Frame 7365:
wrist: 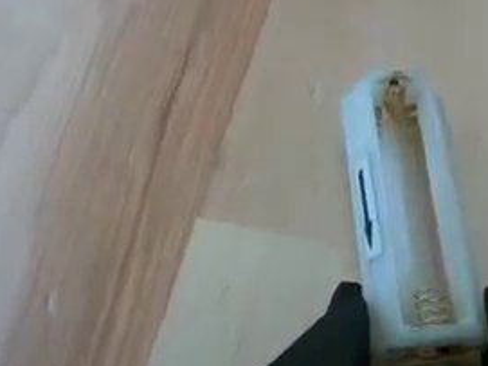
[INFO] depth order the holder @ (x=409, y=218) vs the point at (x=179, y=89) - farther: the point at (x=179, y=89)
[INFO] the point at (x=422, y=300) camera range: 93 millimeters
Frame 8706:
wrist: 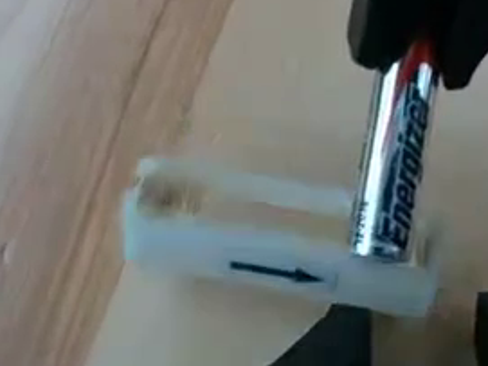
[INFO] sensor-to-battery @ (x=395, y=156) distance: 86 millimeters
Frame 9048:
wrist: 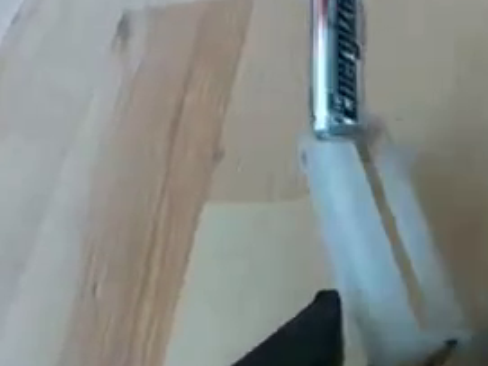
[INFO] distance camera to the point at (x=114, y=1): 207 millimeters
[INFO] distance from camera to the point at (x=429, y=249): 98 millimeters
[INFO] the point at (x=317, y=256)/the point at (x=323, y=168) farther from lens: the point at (x=317, y=256)
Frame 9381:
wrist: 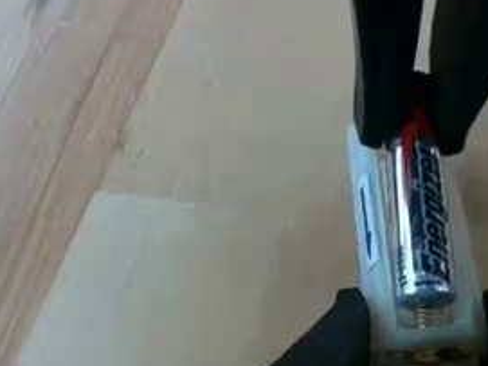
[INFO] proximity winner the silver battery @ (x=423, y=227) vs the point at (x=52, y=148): the silver battery @ (x=423, y=227)
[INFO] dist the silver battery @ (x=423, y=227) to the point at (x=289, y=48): 78 millimeters
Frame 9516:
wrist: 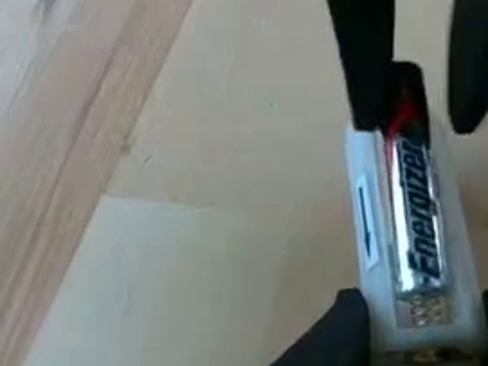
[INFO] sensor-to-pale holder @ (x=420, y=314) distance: 90 millimeters
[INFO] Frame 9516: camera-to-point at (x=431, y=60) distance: 143 millimeters
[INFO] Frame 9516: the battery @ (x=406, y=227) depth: 96 millimeters
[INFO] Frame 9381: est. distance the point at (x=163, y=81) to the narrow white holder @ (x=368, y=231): 77 millimeters
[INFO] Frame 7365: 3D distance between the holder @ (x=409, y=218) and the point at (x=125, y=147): 66 millimeters
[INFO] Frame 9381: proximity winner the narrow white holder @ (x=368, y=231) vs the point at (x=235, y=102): the narrow white holder @ (x=368, y=231)
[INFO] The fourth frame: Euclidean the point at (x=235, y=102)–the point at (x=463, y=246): 73 millimeters
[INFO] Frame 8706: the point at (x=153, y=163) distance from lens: 128 millimeters
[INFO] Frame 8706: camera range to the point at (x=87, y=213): 125 millimeters
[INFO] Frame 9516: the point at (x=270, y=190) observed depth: 132 millimeters
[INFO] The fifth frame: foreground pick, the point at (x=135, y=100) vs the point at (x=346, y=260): the point at (x=346, y=260)
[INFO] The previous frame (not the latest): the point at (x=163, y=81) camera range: 158 millimeters
